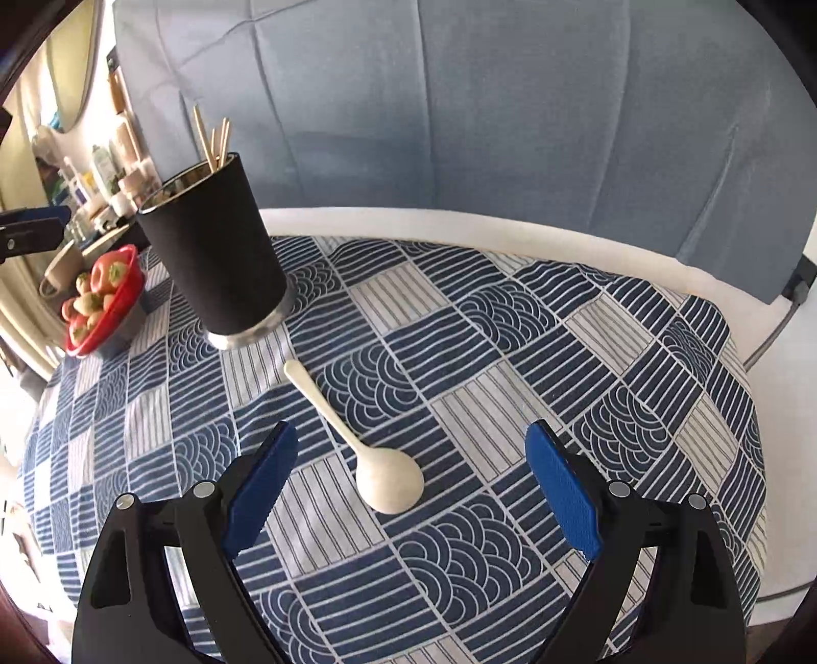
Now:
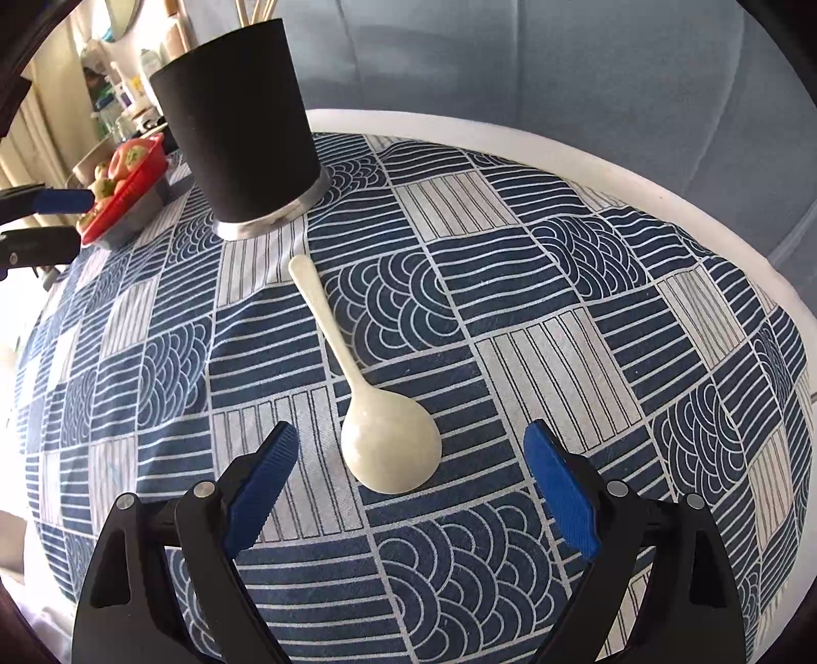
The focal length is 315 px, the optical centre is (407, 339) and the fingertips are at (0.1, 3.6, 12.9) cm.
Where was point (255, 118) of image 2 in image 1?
[233, 251]
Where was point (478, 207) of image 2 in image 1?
[416, 295]
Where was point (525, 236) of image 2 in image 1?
[455, 314]
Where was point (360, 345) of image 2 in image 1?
[352, 421]
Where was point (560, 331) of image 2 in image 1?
[490, 382]
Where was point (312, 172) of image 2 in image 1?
[281, 285]
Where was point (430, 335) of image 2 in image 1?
[399, 405]
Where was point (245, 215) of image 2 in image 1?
[234, 328]
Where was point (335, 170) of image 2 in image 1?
[296, 277]
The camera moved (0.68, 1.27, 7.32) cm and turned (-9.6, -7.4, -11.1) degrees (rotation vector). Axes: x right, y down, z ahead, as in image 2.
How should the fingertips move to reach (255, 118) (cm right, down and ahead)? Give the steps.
Match in image 1: (233, 251)
Lens distortion: too large to triangulate
Depth ≈ 15.3 cm
Right of the camera ≈ -10.2 cm
Down from the camera ≈ -14.8 cm
From the fingertips = (right, down, depth) - fingertips = (-10.2, -14.8, 15.3) - (0.1, 3.6, 12.9) = (-10.3, -18.4, 2.4) cm
Between the fingers? no
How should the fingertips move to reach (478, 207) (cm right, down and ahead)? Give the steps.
Match in image 1: (416, 295)
Lens distortion: too large to triangulate
Depth ≈ 21.5 cm
Right of the camera ≈ 5.3 cm
Down from the camera ≈ -9.8 cm
From the fingertips = (right, down, depth) - fingertips = (5.3, -9.8, 21.5) - (0.1, 3.6, 12.9) = (5.2, -13.4, 8.6) cm
Between the fingers? no
